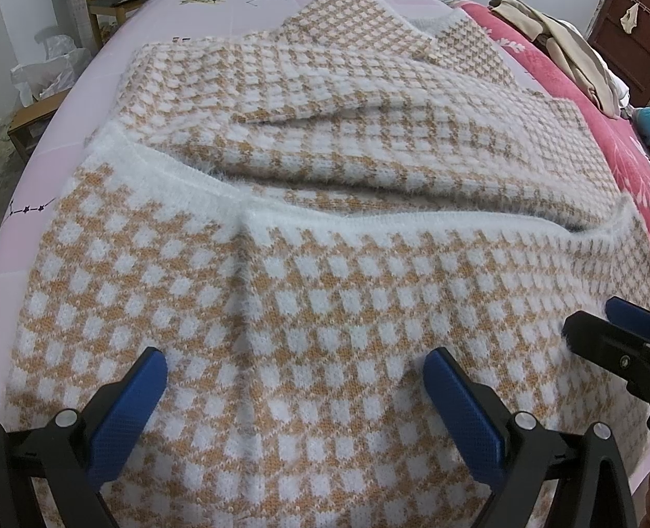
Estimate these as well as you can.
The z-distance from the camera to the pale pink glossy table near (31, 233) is 4.7 in.
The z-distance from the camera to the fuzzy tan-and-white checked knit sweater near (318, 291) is 4.2 in.
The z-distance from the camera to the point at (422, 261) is 4.5 in.
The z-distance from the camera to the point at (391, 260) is 4.5 in.
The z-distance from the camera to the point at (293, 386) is 3.7 in.
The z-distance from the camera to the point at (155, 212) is 4.2 in.
